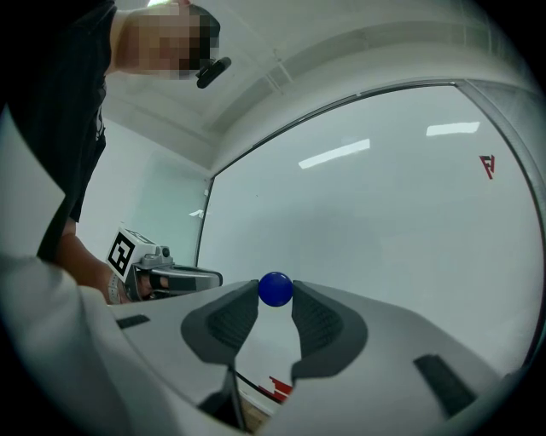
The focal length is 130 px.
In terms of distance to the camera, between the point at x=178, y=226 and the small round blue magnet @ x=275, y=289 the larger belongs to the point at x=178, y=226.
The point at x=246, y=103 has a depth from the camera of 177 centimetres.
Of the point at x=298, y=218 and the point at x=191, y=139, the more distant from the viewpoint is the point at x=191, y=139.
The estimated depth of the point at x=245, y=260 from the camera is 38 centimetres.
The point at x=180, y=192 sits 148 centimetres from the camera.
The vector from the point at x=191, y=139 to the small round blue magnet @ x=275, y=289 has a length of 275 centimetres.
